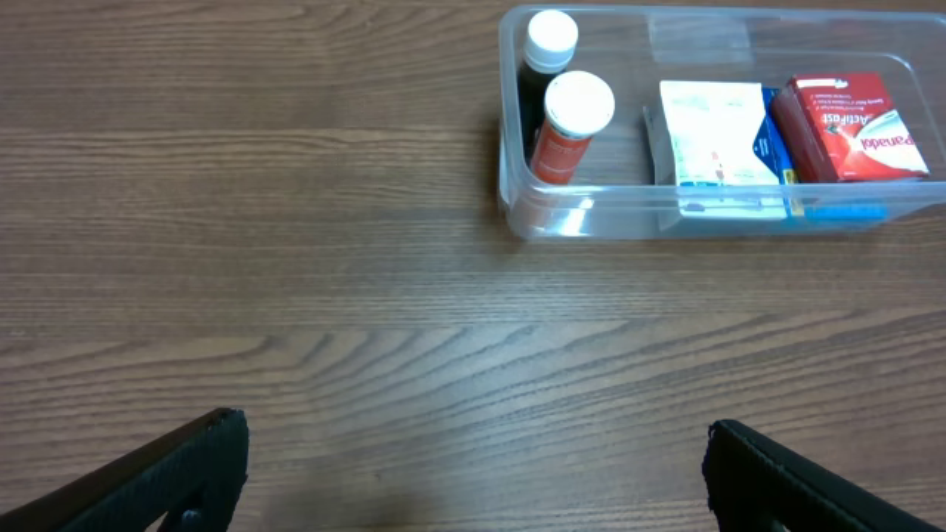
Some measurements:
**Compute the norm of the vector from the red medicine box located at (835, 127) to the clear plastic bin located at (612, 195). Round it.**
19 centimeters

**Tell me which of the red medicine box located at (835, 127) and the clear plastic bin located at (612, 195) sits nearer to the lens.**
The clear plastic bin

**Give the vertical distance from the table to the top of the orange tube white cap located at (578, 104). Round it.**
14 centimeters

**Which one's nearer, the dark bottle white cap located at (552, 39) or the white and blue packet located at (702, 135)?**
The dark bottle white cap

